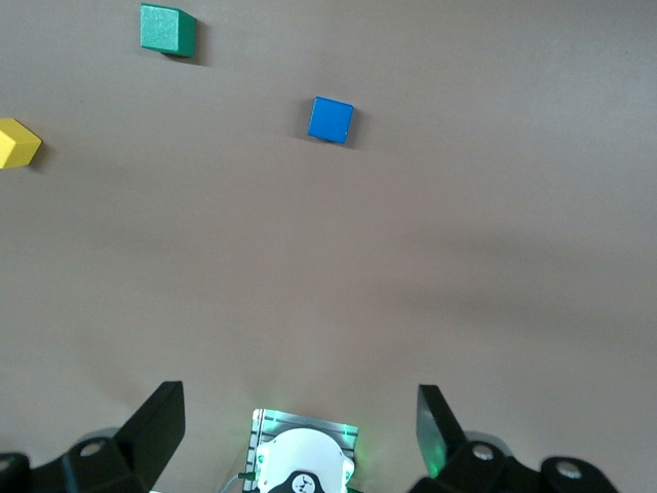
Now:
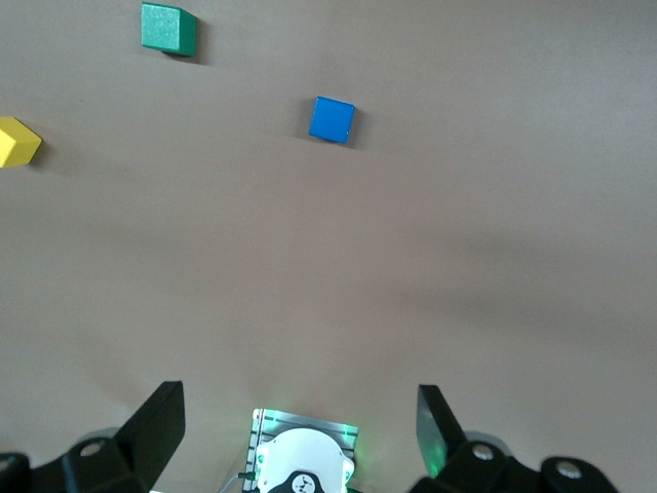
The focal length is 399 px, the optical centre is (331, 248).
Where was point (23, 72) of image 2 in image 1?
[22, 73]
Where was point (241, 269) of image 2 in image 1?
[241, 269]
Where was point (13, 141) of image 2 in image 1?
[13, 142]
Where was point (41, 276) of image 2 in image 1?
[41, 277]
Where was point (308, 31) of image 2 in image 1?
[307, 31]
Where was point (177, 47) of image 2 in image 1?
[175, 48]
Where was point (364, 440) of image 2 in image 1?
[364, 439]
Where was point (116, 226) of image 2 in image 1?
[116, 227]
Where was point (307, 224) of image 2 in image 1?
[306, 224]
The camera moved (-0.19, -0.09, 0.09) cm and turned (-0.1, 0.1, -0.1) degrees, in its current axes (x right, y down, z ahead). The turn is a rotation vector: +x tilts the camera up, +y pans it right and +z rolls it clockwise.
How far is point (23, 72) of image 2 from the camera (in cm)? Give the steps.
In image 1: (22, 73)
Lens distortion: small
With the camera's turn undone = (22, 73) rotated by (0.1, -0.1, 0.1) degrees = (21, 71)
Parallax in x = 21 - 23 = -2 px, too small to triangulate
Estimated depth ~ 56.0 cm
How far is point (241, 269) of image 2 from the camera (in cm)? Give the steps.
In image 1: (241, 269)
Lens distortion: small
With the camera's turn undone = (241, 269) rotated by (0.1, -0.1, 0.1) degrees = (240, 268)
Parallax in x = 240 - 241 = -1 px, too small to triangulate
Estimated depth ~ 64.2 cm
